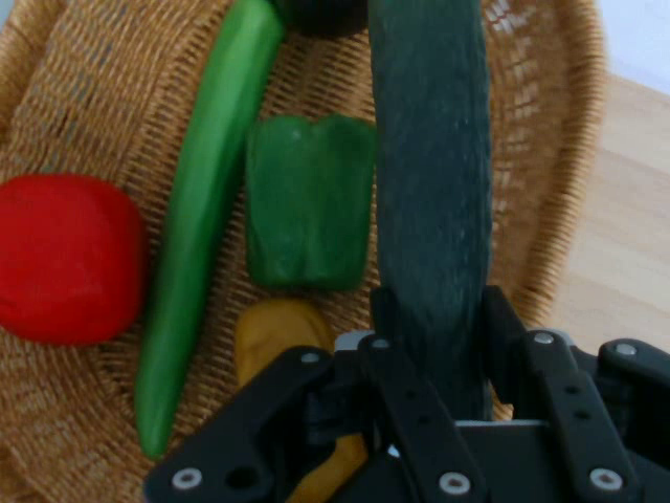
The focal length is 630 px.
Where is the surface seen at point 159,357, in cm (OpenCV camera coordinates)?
(-8.2, 5.0, 29.7)

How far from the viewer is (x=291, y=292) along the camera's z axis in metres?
0.323

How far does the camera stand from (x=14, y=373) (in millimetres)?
299

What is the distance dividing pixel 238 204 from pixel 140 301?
0.071 meters

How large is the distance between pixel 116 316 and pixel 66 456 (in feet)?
0.249

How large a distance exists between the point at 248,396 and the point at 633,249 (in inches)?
11.08

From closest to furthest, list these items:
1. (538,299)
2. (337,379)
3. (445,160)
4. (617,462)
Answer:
1. (617,462)
2. (337,379)
3. (445,160)
4. (538,299)

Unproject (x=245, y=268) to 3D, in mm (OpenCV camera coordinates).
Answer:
(-47, 9, 328)

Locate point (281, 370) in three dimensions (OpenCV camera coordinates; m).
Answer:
(-0.012, 0.027, 0.142)

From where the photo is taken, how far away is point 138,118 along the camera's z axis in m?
0.330

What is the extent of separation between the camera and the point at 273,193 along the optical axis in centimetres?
27.8

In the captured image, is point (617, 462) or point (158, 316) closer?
point (617, 462)

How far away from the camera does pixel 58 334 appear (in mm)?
267

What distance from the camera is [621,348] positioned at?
0.151 metres

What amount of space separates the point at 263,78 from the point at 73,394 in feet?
0.601

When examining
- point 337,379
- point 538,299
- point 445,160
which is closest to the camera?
point 337,379

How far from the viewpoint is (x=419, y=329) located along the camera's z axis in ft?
0.604

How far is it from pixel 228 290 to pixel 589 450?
0.246 m

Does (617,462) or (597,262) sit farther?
(597,262)

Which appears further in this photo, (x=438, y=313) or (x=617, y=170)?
(x=617, y=170)

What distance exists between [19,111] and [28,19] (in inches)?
1.64

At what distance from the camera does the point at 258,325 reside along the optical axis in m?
0.291

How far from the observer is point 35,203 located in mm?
259
